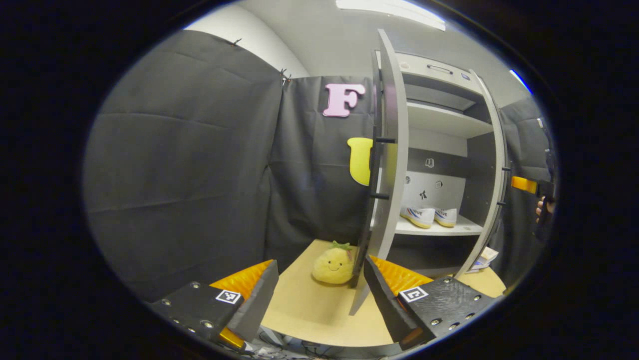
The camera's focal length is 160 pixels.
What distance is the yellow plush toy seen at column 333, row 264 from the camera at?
Roughly 26 in from the viewpoint.
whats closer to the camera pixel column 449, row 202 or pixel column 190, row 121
Pixel column 190, row 121, I think.
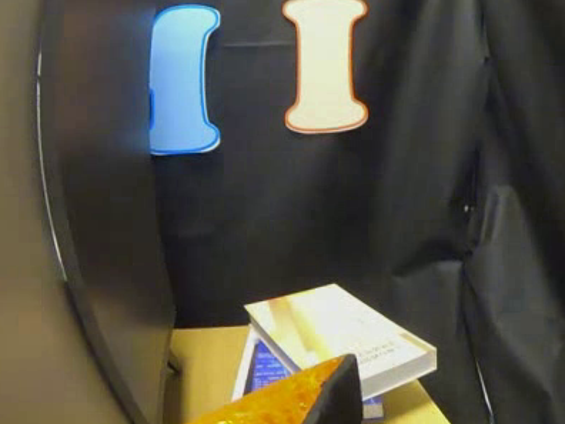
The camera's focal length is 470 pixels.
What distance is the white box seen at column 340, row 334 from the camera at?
Roughly 24 in from the viewpoint.
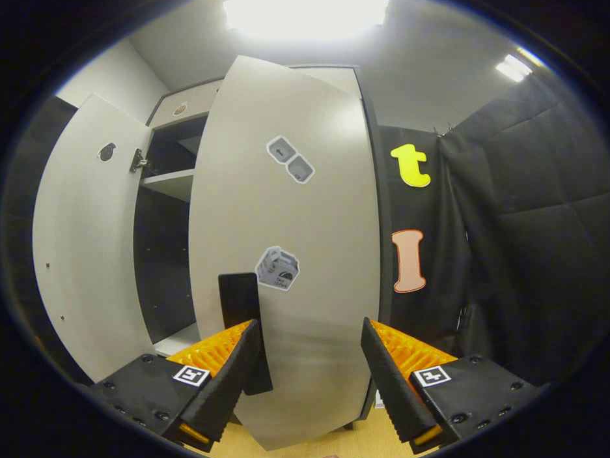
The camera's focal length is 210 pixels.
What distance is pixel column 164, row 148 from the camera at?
Roughly 16 in from the viewpoint.
